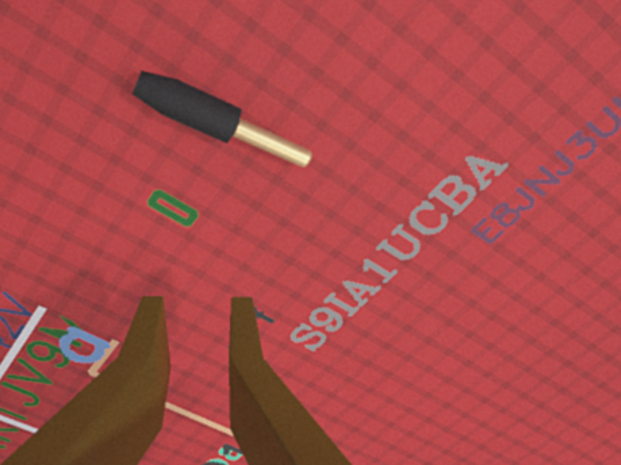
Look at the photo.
> Depth reading at pixel (390, 258)?
1) 0.151 m
2) 0.089 m
1
> Guess how far pixel (417, 87) is from the lens.
1) 0.266 m
2) 0.029 m
3) 0.127 m
4) 0.061 m
3
> Check whether the distance from the camera to the plug @ (211, 115) is below 0.2 m.
1) No
2) Yes
2
> Estimate depth: pixel (73, 176).
1) 0.199 m
2) 0.128 m
2
> Does pixel (413, 185) sit beyond the 0.2 m mark from the camera?
1) No
2) Yes
1
> If I'm looking through this camera, how far away is pixel (420, 114)?
1) 0.130 m
2) 0.193 m
1
> If you stretched a string from the plug @ (211, 115) straight to pixel (417, 87), how long would it be?
1) 0.091 m
2) 0.021 m
3) 0.189 m
4) 0.044 m
4
